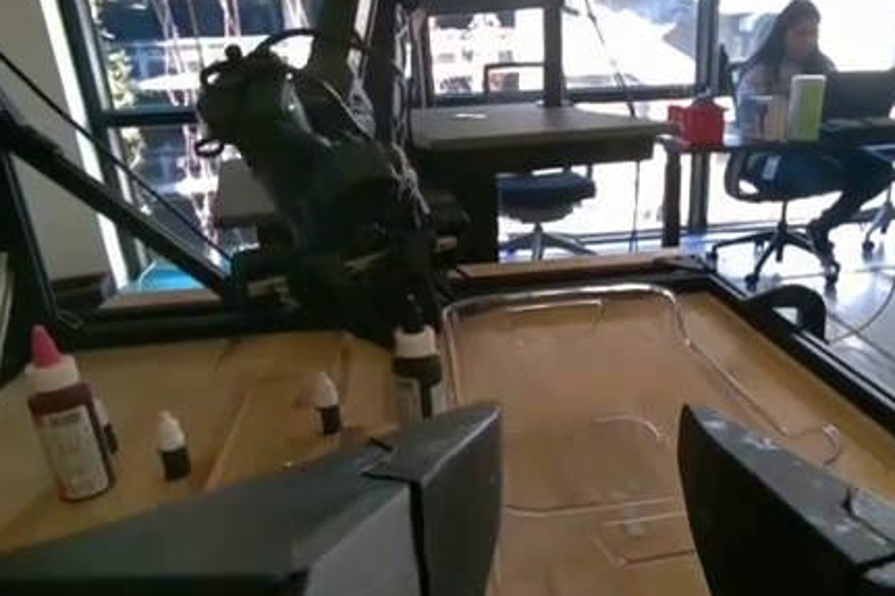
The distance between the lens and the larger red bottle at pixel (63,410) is 42.8 centimeters.
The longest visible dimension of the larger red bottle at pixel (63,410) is 11.8 centimeters.
